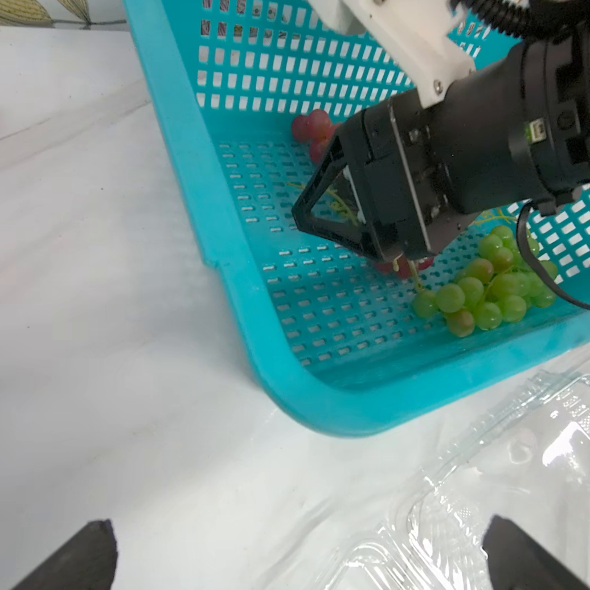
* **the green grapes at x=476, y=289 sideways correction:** 0.119 m to the right.
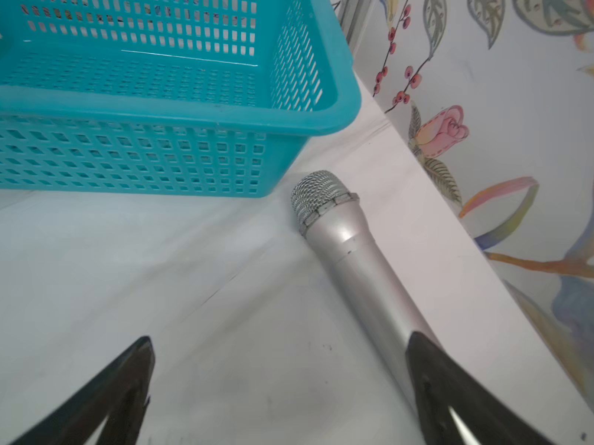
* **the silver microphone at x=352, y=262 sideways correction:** 0.051 m to the right.
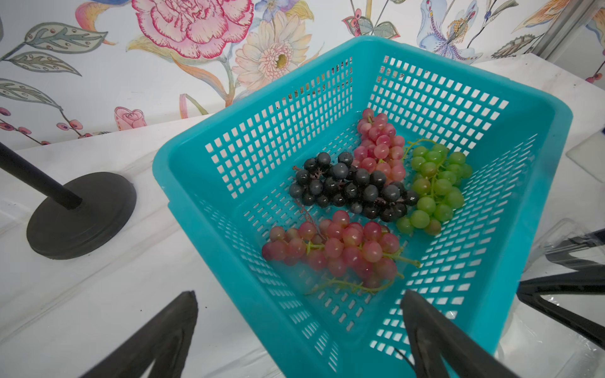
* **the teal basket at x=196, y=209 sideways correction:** 0.077 m to the left.
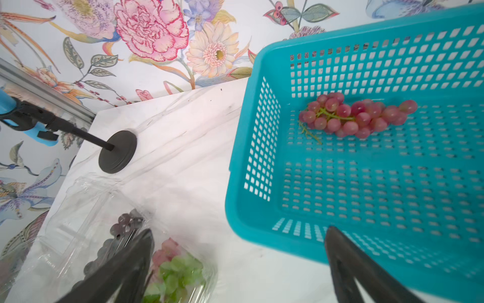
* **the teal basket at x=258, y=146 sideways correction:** 0.028 m to the right.
